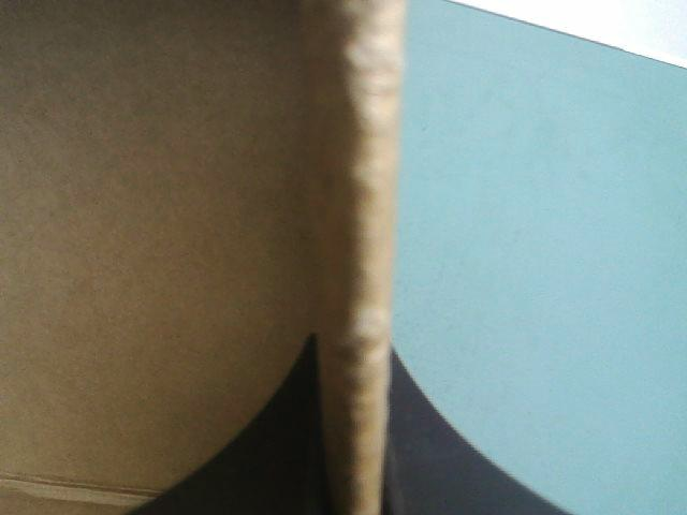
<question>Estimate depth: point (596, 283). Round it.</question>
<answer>around 0.45 m</answer>
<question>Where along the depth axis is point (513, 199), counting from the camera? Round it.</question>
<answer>around 0.46 m</answer>
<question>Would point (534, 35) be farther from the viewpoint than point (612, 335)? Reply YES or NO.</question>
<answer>YES</answer>
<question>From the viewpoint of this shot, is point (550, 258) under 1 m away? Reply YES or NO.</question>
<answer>YES</answer>
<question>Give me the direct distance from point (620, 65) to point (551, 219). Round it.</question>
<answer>around 0.18 m</answer>
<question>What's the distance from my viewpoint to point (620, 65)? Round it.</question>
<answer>around 0.52 m</answer>
